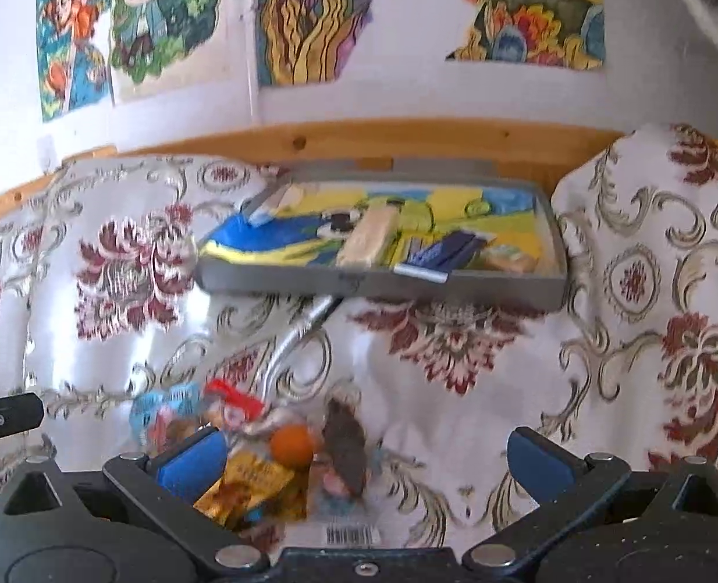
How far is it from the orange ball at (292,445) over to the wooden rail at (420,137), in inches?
Around 17.3 in, point to point.

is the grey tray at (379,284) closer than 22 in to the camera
Yes

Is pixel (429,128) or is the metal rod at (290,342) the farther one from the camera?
pixel (429,128)

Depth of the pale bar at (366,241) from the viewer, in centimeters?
Around 42.8 cm.

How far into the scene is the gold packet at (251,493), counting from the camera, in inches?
The gold packet at (251,493) sits about 10.7 in away.

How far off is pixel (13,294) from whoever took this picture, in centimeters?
I'd estimate 39.9 cm.

